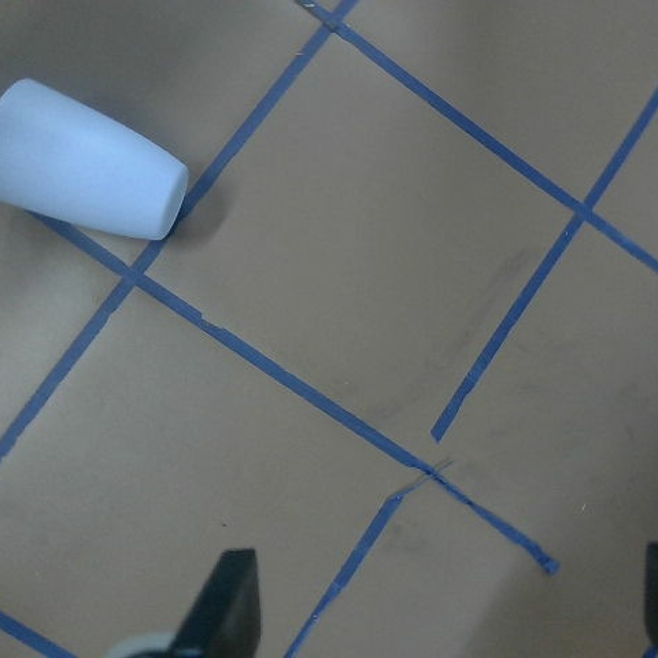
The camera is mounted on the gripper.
### For alignment with the cup at (55, 158), how should the TCP move sideways and vertically in the tool frame (inches)? Use signs: + is left and down.
8.6, -5.4

### distance camera the cup at (55, 158)
Answer in inches.
14.8

